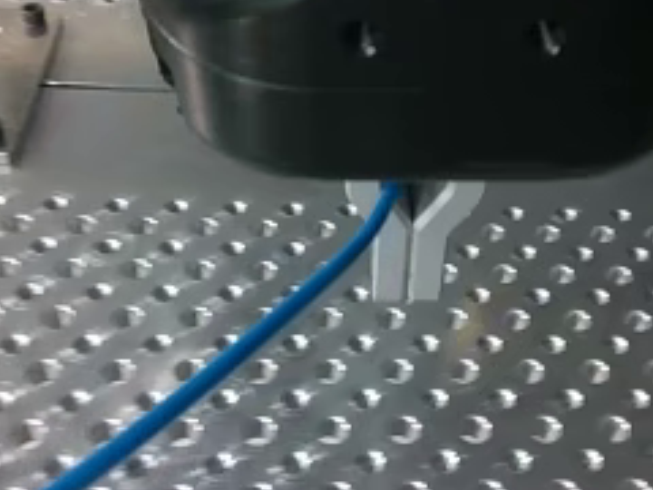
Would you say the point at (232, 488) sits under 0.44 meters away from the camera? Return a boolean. true
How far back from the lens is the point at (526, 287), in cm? 27.1 centimeters
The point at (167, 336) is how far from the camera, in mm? 247 millimeters
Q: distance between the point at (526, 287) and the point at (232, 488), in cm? 11.7 centimeters
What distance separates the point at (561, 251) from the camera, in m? 0.284 meters
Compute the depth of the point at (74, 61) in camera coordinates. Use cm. 34.5 centimeters
